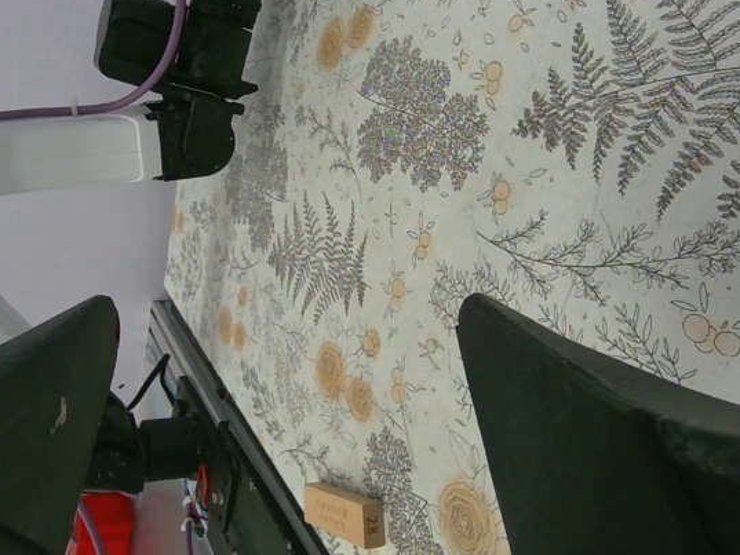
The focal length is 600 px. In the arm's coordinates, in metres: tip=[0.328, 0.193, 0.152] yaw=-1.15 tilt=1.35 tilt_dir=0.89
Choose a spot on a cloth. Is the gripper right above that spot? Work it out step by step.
Cloth: pixel (554, 121)
Where the gripper would land: (661, 312)
Error right in the picture ≈ -0.037 m
Error up in the picture ≈ 0.083 m
Picture right, in the arm's axes = (cos(yaw), sin(yaw)) = (cos(-1.15), sin(-1.15)) = (0.408, -0.913)
Picture up, in the arm's axes = (-sin(yaw), cos(yaw)) = (0.913, 0.408)
Move = error right × picture right + error up × picture up = -0.037 × (0.408, -0.913) + 0.083 × (0.913, 0.408) = (0.061, 0.068) m
Target = tip + move = (0.328, 0.193) + (0.061, 0.068) = (0.389, 0.261) m
Length of the move = √(0.061² + 0.068²) = 0.091 m
Lined up (within 0.02 m)? 0.091 ≥ 0.02, so no
